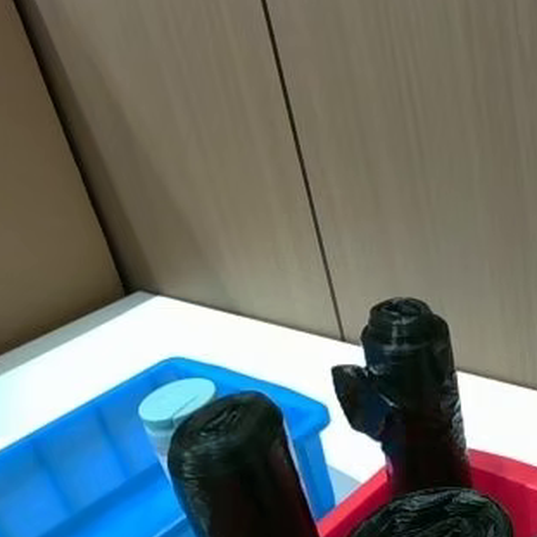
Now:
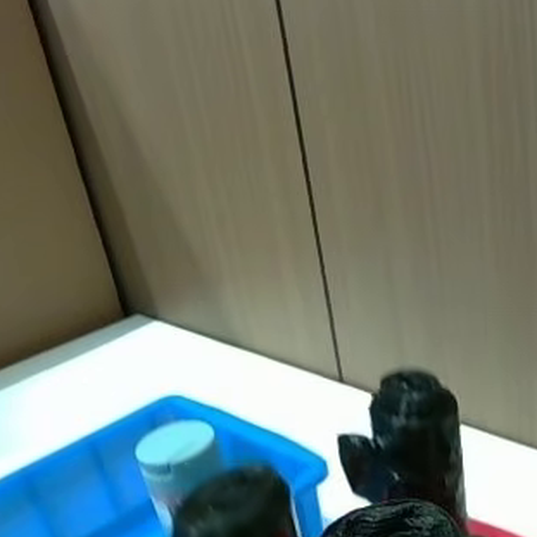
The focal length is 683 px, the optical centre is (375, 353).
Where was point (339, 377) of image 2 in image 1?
[341, 336]
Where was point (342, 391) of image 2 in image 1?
[345, 347]
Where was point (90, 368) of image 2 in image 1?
[95, 344]
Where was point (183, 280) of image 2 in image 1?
[181, 251]
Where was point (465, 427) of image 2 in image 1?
[466, 374]
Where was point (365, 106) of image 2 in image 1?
[347, 54]
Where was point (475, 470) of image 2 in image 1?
[477, 407]
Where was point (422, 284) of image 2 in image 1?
[416, 232]
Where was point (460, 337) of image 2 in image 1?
[457, 283]
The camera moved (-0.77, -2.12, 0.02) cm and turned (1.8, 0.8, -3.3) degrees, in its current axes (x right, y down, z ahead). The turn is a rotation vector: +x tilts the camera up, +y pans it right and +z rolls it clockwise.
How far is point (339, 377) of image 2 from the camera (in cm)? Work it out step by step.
In image 1: (341, 336)
Lens distortion: small
Without the rotation = (341, 336) rotated by (-1.8, -0.8, 3.3) degrees = (332, 355)
Shift in y = 355 − 377 = -22 px
Pixels from centre = 355 − 353 = 2 px
Depth = (focal length × move down − pixels from centre × move ahead) ÷ shift = (683 × (-2.12) − 2 × 0.02) ÷ (-22) = (-1447.96 − 0.04) ÷ (-22) = -1448 ÷ (-22) = 65.8 cm
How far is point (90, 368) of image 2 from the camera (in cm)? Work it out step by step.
In image 1: (95, 344)
Lens distortion: small
Without the rotation = (95, 344) rotated by (-1.8, -0.8, 3.3) degrees = (84, 349)
Shift in y = 349 − 368 = -19 px
Pixels from centre = 349 − 353 = -4 px
Depth = (focal length × move down − pixels from centre × move ahead) ÷ shift = (683 × (-2.12) − (-4) × 0.02) ÷ (-19) = (-1447.96 − (-0.08)) ÷ (-19) = -1447.88 ÷ (-19) = 76.2 cm
